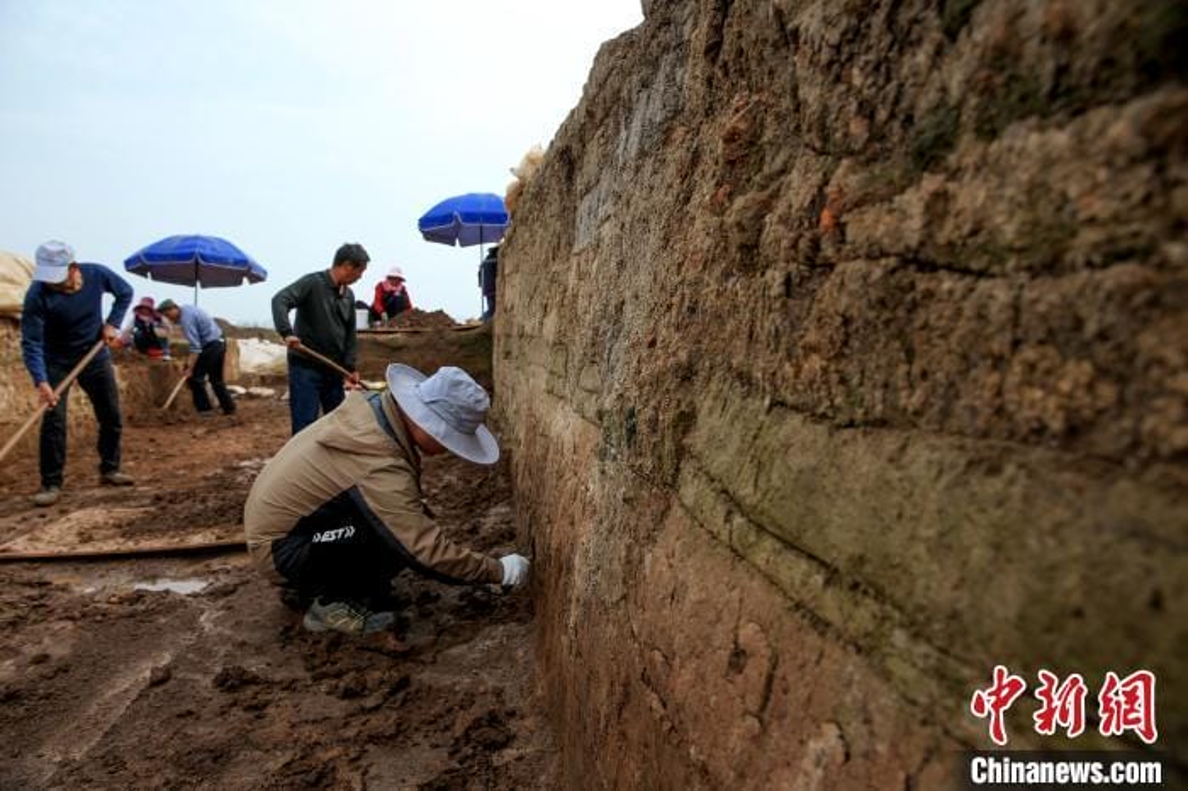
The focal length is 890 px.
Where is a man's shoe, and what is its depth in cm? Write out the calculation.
Pixel: (345, 618)
Endpoints: (306, 615), (394, 622)
Apparent size = sqrt((394 - 306)**2 + (622 - 615)**2) = 88 px
Physical size ~ 29.2 cm
Depth = focal length * physical size / apparent size = 890 * 29.2 / 88 = 295.3 cm
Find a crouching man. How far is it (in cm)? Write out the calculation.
Pixel: (372, 501)
Endpoints: (297, 593), (470, 379)
Apparent size = sqrt((470 - 297)**2 + (593 - 379)**2) = 275 px
Physical size ~ 88.8 cm
Depth = focal length * physical size / apparent size = 890 * 88.8 / 275 = 287.4 cm
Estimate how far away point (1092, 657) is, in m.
1.119
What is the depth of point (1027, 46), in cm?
118.3
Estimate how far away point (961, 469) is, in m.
1.217
